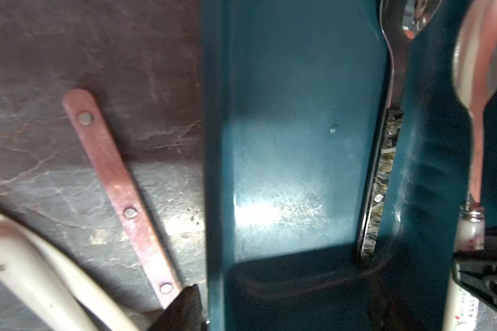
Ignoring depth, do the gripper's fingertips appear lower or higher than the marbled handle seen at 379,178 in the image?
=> lower
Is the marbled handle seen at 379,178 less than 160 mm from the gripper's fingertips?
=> yes
